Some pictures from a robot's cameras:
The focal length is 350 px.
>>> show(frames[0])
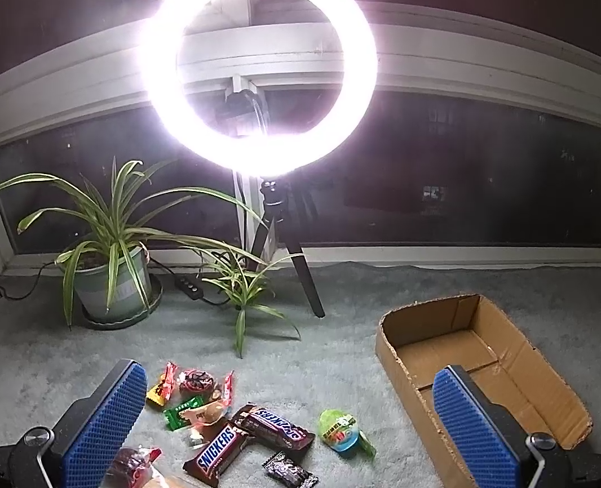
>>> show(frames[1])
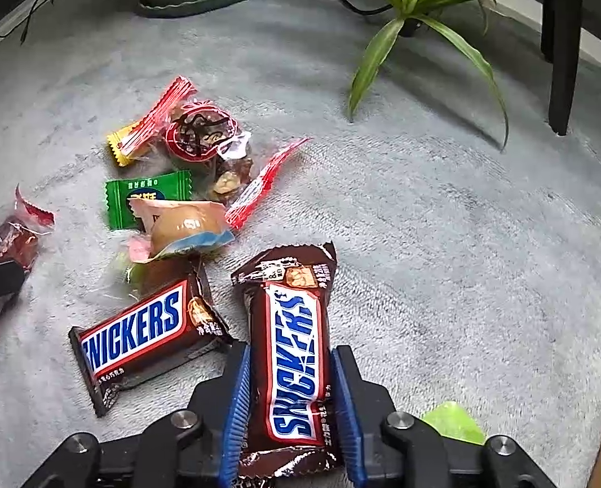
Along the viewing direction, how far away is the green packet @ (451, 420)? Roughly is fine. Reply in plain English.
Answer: It's about 10 cm away.
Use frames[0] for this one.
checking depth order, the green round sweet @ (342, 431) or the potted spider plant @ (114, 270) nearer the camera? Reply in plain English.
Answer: The green round sweet sits closer.
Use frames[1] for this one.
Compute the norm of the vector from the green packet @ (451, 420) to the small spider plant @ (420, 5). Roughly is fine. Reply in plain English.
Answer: ~19 cm
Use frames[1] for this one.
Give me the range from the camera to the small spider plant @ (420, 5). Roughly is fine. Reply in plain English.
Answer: The camera is 14 cm from the small spider plant @ (420, 5).
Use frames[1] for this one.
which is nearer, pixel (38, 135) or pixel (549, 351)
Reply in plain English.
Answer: The nearer one is pixel (549, 351).
